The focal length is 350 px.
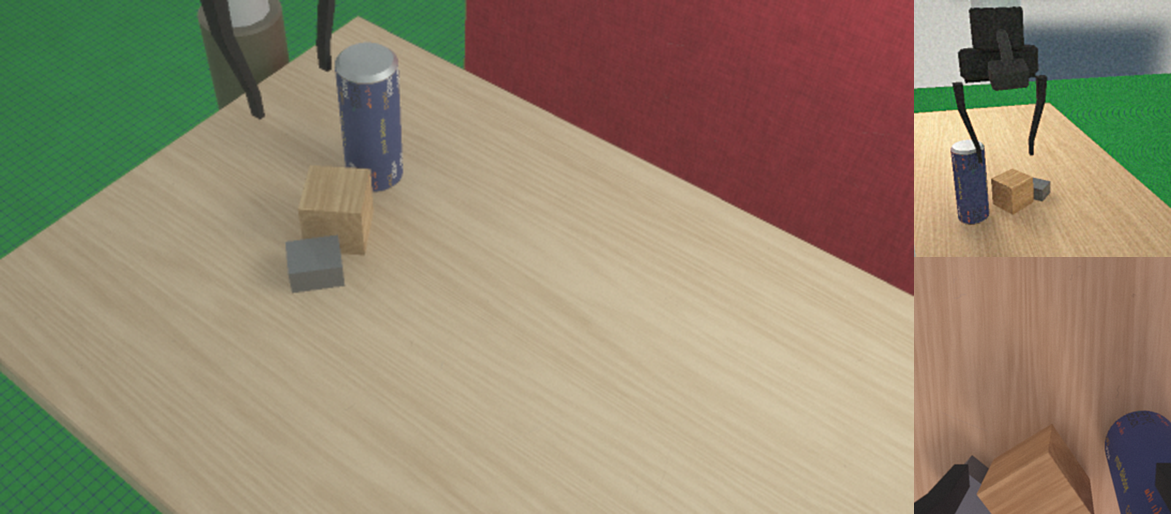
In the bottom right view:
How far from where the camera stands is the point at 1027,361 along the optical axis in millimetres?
249

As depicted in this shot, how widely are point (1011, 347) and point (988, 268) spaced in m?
0.054

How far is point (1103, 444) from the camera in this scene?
0.259 metres

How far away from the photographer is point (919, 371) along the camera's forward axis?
257mm

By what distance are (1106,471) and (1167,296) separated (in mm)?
132

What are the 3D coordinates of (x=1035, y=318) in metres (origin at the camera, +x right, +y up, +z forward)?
(-0.005, 0.046, 0.243)

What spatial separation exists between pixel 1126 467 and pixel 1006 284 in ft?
0.463

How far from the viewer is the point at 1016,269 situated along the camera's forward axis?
0.237 m

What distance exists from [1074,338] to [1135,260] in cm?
6.3

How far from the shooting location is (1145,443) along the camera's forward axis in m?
0.192

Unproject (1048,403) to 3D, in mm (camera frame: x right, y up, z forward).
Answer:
(4, -13, 255)

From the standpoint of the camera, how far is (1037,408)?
256mm

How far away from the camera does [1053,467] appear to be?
20.8 cm

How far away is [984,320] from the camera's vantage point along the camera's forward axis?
245 mm

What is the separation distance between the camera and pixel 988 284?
240mm

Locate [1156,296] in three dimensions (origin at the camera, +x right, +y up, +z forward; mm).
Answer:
(75, 59, 234)
